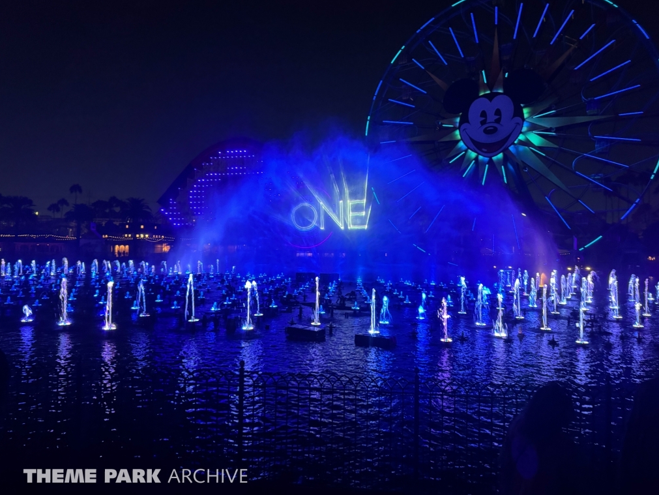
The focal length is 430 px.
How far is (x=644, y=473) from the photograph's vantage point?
3941 mm

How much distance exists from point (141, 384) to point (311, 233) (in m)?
65.5

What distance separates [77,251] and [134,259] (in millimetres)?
9212

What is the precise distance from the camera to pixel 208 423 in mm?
8314

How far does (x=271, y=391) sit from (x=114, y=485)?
4704 millimetres

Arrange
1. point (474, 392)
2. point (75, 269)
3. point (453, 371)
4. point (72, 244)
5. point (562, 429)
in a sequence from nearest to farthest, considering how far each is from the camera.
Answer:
point (562, 429) < point (474, 392) < point (453, 371) < point (75, 269) < point (72, 244)

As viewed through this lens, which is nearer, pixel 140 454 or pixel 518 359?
pixel 140 454

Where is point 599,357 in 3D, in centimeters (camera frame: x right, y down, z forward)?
(890, 361, 1417)

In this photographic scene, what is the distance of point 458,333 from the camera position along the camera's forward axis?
1855 cm

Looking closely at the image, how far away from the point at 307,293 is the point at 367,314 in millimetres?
11406

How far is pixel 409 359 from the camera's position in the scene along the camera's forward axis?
1388cm

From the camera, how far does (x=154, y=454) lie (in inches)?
271

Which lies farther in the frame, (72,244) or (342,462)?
(72,244)

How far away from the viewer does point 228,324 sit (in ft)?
61.6

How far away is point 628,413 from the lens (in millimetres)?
8874

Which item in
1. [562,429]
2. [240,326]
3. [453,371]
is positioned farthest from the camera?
[240,326]

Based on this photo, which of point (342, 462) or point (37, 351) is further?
point (37, 351)

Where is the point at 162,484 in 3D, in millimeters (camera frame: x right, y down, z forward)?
(-2312, 3279, 5954)

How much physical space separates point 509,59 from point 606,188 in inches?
373

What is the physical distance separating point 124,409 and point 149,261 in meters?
67.4

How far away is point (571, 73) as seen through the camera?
78.0ft

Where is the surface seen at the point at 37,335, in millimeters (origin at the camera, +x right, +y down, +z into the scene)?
(-11447, 3450, 16839)

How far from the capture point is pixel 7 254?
67842 mm
